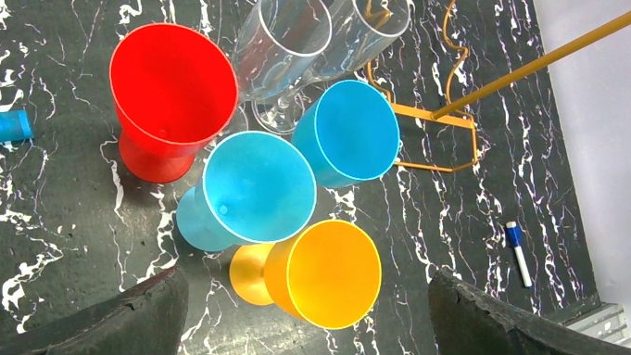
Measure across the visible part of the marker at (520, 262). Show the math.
Physical span ≈ 11.1 cm
Opposite edges: (510, 221), (527, 288)
Span in pixels = √((527 − 510)² + (288 − 221)²) = 69 px
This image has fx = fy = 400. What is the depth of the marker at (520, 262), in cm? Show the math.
Distance from the camera = focal length × physical span / span in pixels = 400 × 11.1 / 69 = 64.3 cm
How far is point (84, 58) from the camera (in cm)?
39.5
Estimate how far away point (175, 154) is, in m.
0.294
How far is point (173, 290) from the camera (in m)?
0.132
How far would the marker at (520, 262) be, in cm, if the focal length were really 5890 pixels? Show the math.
Distance from the camera = focal length × physical span / span in pixels = 5890 × 11.1 / 69 = 947.5 cm
